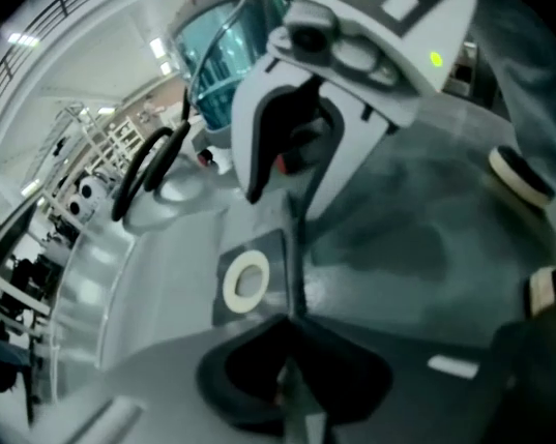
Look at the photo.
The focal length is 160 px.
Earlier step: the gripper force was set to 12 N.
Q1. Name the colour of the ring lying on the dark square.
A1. Pale cream.

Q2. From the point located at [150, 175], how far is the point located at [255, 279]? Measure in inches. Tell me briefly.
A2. They're about 18.6 inches apart.

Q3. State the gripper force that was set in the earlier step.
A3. The gripper force was set to 12 N.

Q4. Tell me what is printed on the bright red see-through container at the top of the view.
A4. The see-through container at the top is teal, not red, and no printing can be made out on it.

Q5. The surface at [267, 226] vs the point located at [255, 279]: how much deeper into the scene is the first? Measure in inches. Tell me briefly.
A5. Around 1.2 inches, I think.

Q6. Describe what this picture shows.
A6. A wide-angle view shows a robotic gripper over a dark, shiny surface with a pale ring on a dark square, a see-through teal container behind it, and an industrial-looking room in the background.

